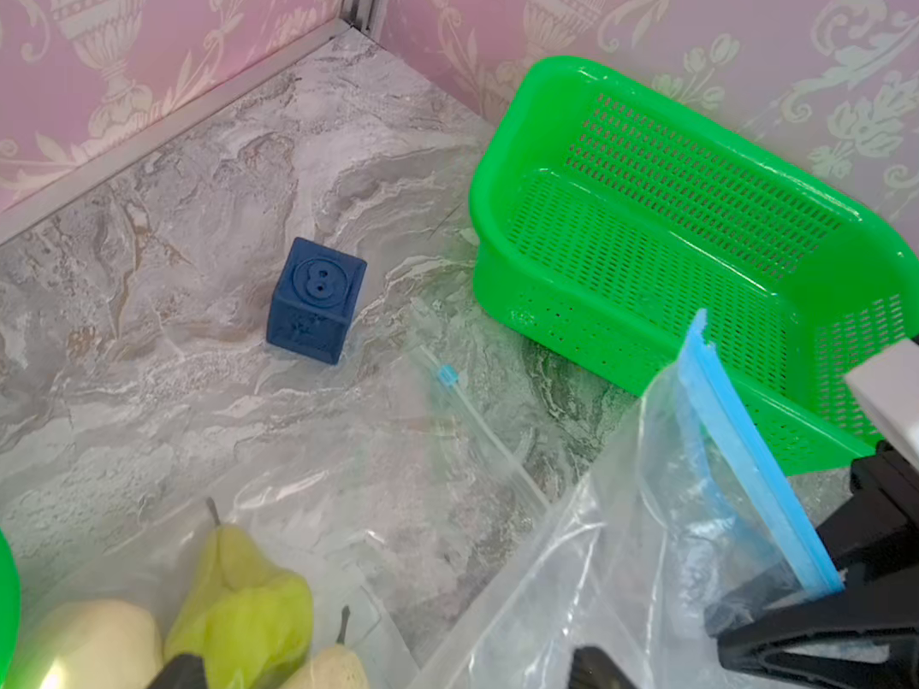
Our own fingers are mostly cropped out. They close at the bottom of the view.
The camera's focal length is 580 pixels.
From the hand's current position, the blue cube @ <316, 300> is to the left.
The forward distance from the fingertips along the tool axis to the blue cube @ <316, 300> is 292 millimetres.
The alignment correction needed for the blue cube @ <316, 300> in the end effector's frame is 49 millimetres left and 57 millimetres down.
